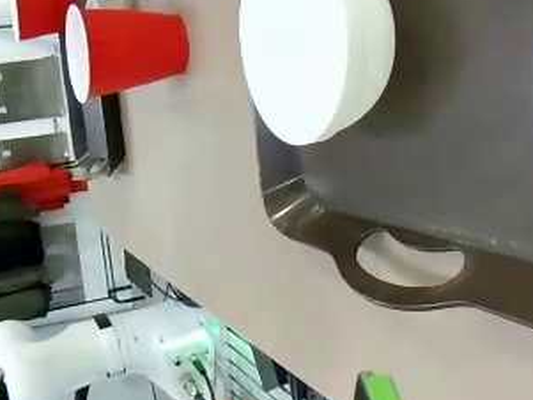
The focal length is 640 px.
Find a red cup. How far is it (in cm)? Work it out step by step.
Location: (117, 48)
Edge pixels: (127, 9), (127, 89)
Apparent size = 89 − 9 = 80 px
Physical size ≈ 7.8 cm
Distance from the camera = focal length × physical size ÷ apparent size = 640 × 7.8 ÷ 80 = 62.4 cm
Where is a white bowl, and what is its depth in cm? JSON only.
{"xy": [314, 20], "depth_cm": 30.0}
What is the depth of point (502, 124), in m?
0.260
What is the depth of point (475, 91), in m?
0.272
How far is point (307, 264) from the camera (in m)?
0.465
